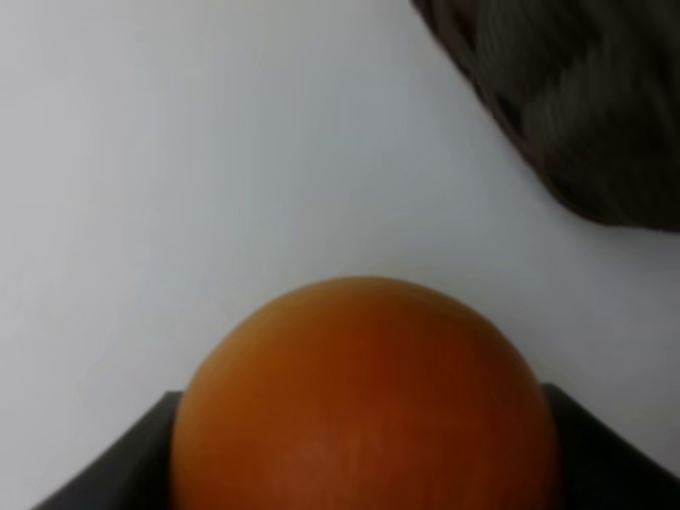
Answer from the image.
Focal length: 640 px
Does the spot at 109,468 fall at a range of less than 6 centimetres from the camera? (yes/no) No
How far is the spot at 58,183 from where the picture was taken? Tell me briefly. Approximately 15.2 centimetres.
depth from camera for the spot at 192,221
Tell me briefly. Approximately 15.4 centimetres.
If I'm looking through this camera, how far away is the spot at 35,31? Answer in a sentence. I'd say 15.5 centimetres.
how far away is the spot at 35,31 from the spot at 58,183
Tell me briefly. approx 3.8 centimetres
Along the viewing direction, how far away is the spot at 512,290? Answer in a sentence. It's about 15.8 centimetres away.
